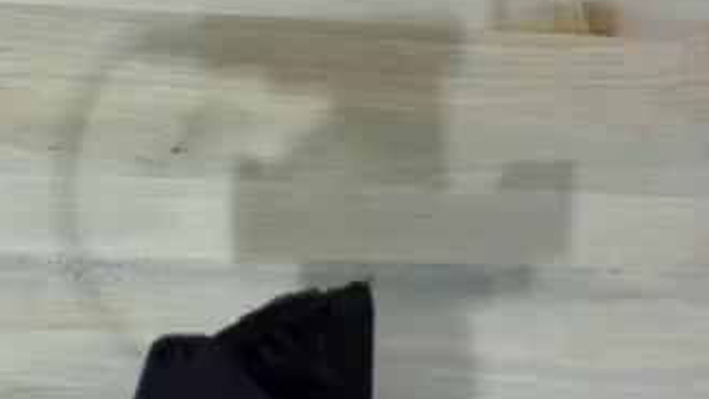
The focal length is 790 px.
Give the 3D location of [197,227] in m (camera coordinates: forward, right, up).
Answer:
(0.462, -0.091, -0.017)

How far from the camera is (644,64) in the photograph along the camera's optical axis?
46.6cm

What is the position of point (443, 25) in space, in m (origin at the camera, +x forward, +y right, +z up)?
(0.457, 0.051, 0.099)

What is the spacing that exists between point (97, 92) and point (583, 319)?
0.316m

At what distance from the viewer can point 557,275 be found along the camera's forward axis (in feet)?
1.571

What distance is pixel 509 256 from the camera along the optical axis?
476 millimetres

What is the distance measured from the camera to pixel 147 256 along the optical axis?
46.2cm

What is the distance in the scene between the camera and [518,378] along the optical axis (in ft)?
1.592

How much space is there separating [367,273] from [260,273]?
0.063 m

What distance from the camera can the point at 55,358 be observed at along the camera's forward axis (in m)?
0.466

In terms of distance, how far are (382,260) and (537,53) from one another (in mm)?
150

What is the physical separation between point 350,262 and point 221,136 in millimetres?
104

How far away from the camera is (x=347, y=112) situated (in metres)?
0.459

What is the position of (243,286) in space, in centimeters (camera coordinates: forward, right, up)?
(46.8, -6.5, -5.2)

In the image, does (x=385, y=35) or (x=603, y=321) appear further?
(x=603, y=321)

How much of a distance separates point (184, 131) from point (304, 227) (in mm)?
87

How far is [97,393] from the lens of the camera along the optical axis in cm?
47.0

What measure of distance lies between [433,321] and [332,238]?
8.0 centimetres

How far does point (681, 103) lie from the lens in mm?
471
